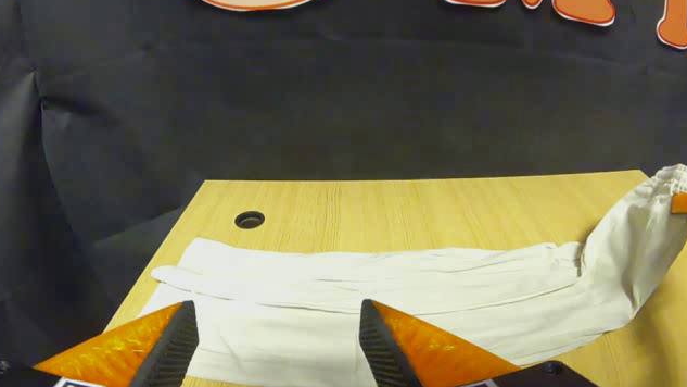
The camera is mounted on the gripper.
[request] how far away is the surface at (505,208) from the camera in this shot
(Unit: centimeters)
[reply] 62.8 cm
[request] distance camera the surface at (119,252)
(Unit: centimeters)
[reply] 64.3 cm
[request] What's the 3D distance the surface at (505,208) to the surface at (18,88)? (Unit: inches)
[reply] 38.7 in
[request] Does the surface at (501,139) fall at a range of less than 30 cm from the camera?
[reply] no
